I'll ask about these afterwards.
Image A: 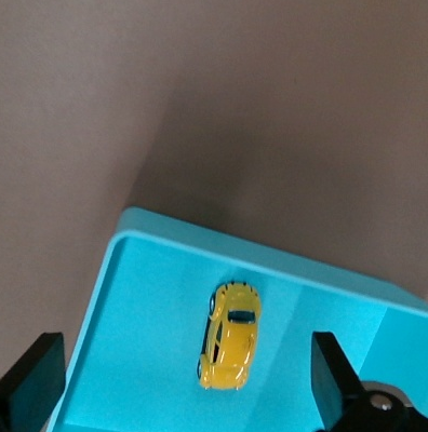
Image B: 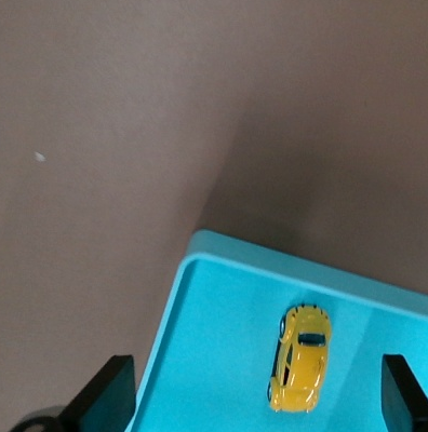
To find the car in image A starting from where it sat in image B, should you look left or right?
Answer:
Left.
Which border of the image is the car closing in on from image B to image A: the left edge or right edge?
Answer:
Left edge.
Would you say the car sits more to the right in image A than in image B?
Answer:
No.
